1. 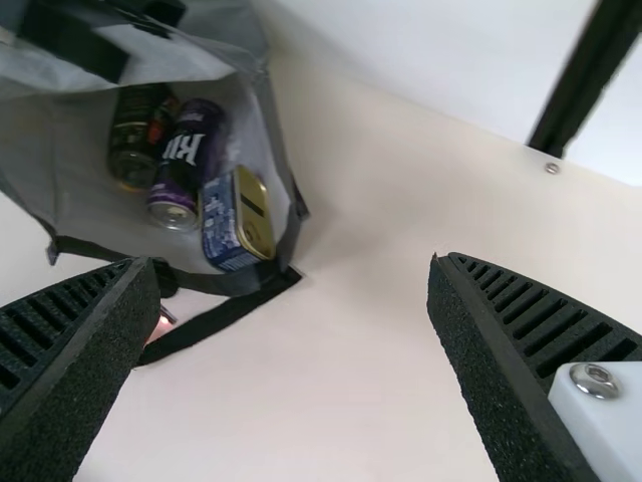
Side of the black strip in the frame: right.
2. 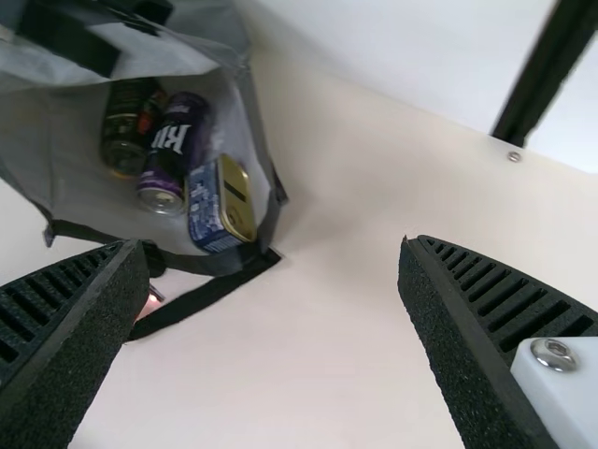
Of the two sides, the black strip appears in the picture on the right.
